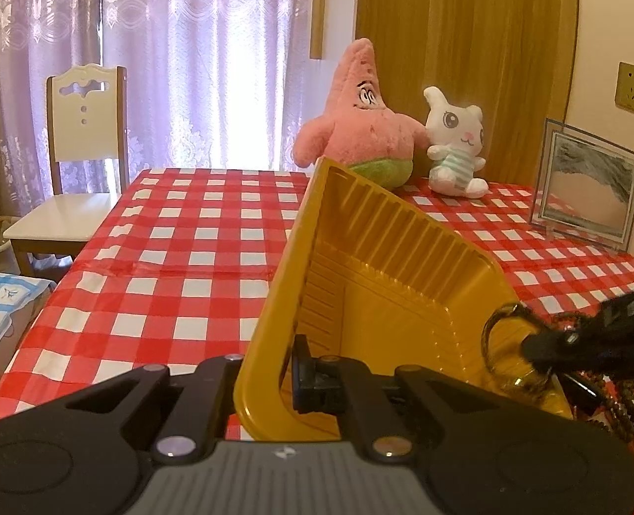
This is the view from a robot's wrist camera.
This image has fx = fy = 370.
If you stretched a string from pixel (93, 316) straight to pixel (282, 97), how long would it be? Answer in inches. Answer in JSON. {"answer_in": 49.0}
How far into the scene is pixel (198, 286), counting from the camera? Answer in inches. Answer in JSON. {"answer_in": 13.2}
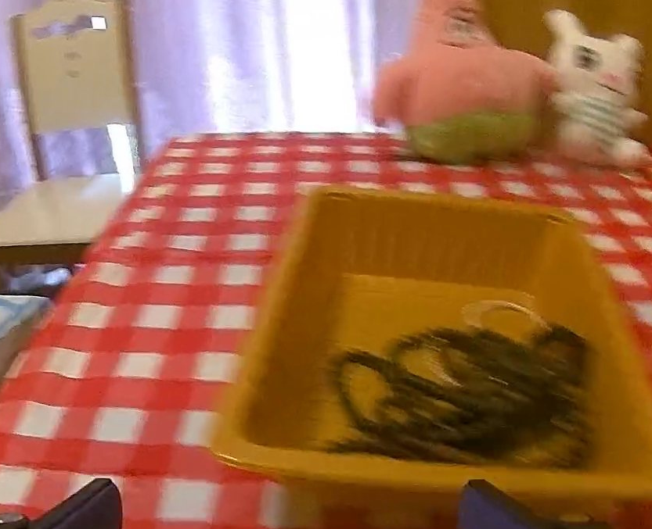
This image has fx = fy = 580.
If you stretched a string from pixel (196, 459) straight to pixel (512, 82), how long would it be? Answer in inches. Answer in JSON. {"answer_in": 20.0}
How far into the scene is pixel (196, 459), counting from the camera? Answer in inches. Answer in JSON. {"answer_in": 11.9}
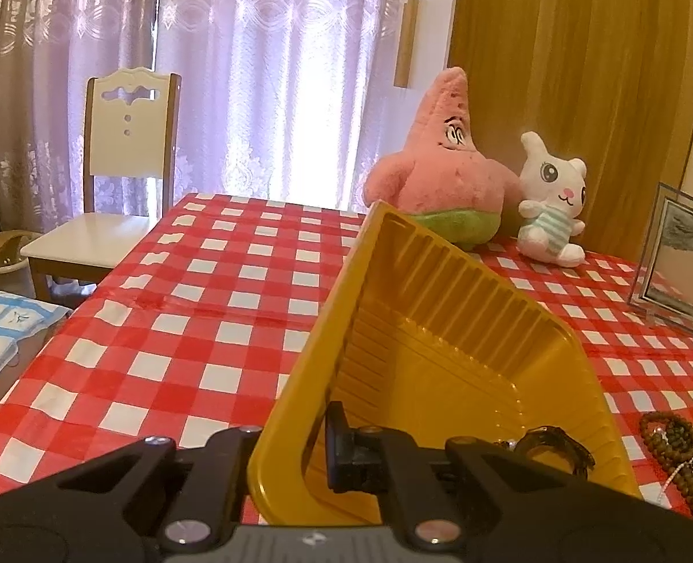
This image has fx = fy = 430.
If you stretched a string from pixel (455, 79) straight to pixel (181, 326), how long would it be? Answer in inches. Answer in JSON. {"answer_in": 17.8}
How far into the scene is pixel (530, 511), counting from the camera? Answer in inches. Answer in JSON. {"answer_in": 2.3}
